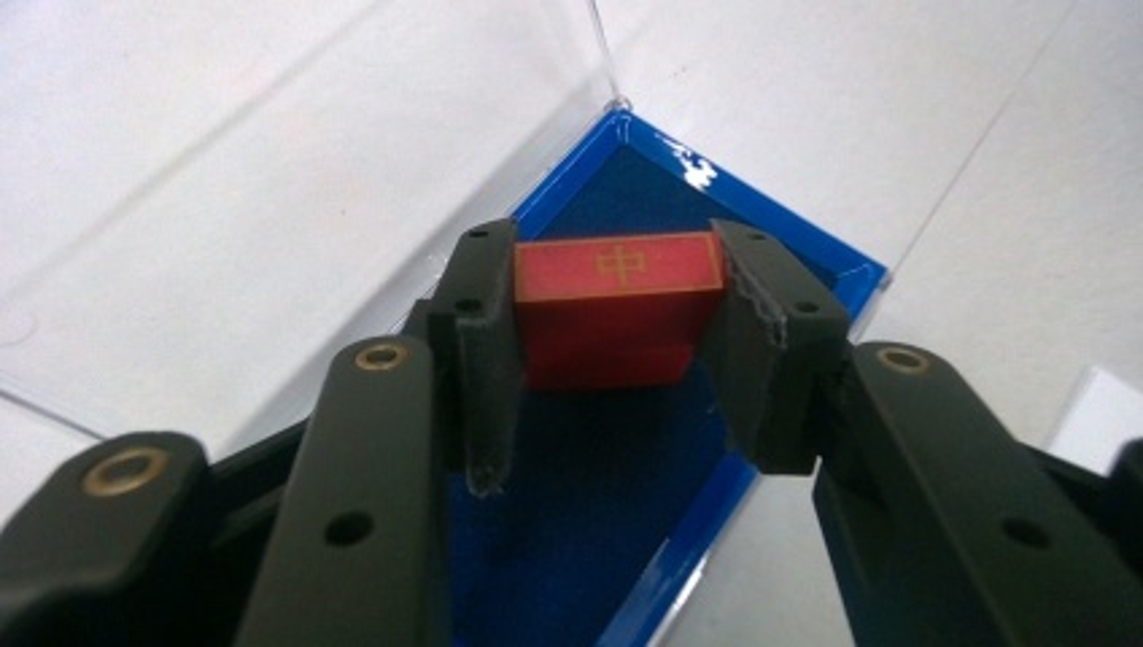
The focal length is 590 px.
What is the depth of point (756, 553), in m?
0.13
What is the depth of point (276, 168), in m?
0.17
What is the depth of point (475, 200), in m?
0.17
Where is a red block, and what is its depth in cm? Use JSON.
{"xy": [613, 308], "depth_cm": 8.6}
